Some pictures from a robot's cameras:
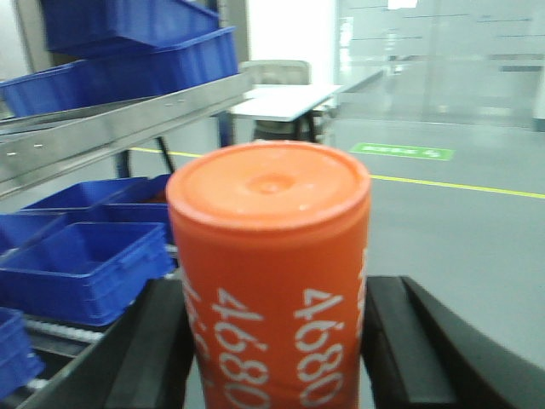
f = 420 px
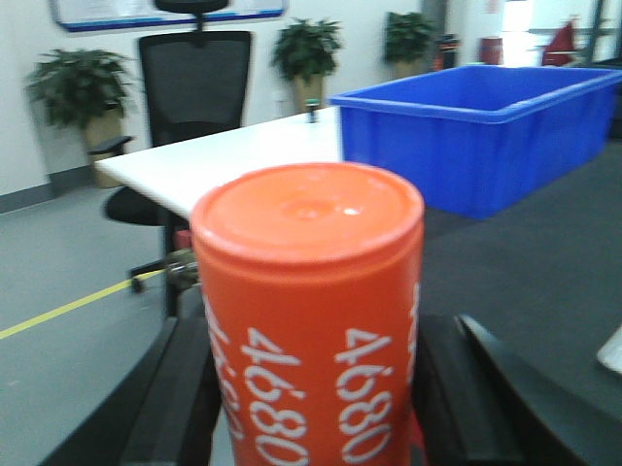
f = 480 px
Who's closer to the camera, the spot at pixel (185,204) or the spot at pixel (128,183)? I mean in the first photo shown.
spot at pixel (185,204)
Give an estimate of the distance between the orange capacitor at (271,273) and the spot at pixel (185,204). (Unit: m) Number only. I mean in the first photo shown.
0.022
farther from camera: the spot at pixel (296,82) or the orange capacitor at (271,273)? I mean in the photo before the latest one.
spot at pixel (296,82)
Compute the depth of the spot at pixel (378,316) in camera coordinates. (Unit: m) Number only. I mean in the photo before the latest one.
0.094
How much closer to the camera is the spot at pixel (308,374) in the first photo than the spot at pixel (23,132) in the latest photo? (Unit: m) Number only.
3.189
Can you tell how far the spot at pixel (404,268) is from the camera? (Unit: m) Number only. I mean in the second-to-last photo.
1.893
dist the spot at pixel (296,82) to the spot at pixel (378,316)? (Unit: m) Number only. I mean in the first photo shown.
2.423
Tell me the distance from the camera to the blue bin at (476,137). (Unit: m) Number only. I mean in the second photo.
0.726
